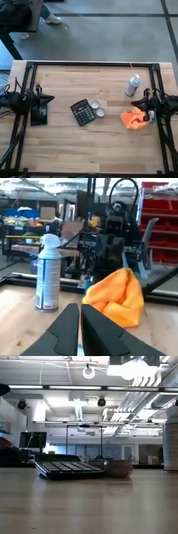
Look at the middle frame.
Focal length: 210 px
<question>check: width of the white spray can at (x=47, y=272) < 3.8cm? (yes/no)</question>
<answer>No</answer>
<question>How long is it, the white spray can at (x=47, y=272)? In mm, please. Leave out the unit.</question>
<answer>222</answer>
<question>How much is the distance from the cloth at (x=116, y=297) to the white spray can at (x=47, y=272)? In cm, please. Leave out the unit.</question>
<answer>21</answer>
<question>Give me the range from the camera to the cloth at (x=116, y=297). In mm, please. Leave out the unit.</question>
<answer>596</answer>
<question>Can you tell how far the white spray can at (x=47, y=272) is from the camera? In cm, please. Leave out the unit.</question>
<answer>59</answer>
